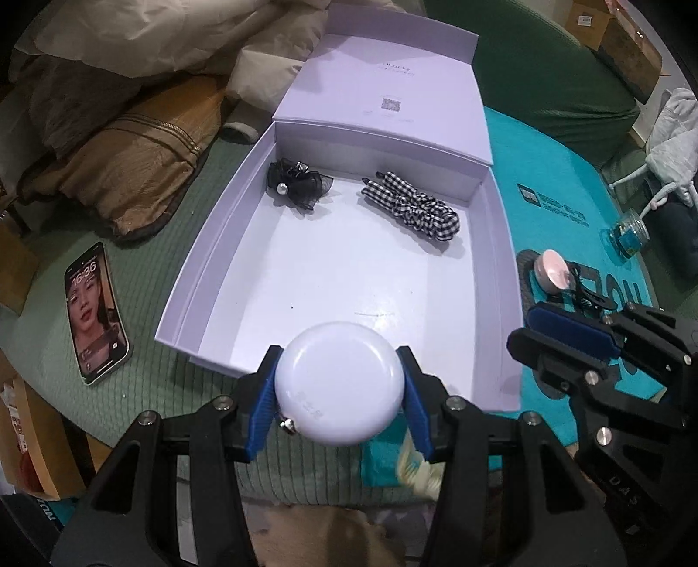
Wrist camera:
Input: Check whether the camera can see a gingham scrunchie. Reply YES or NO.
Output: YES.
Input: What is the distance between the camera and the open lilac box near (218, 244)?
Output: 18.4 centimeters.
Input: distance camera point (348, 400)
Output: 9.3 centimeters.
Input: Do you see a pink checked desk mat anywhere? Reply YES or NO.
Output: NO.
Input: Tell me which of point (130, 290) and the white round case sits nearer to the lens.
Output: The white round case.
